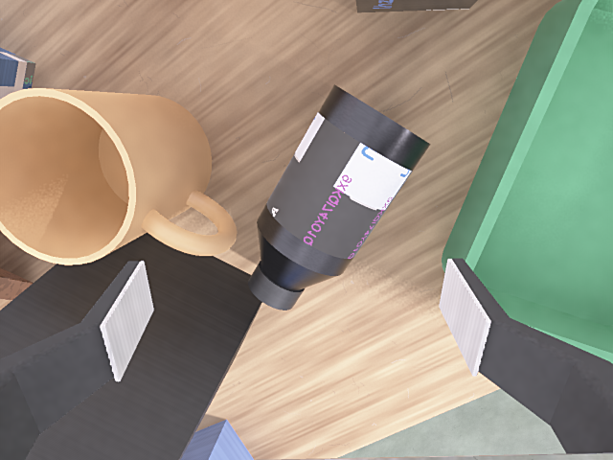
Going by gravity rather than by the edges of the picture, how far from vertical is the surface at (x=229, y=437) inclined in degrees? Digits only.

0

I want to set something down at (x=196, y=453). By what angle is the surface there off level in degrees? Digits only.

90

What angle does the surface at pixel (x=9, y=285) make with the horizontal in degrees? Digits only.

90

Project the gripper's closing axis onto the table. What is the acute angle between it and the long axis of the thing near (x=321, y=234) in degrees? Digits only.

60

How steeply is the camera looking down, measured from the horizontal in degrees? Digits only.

72

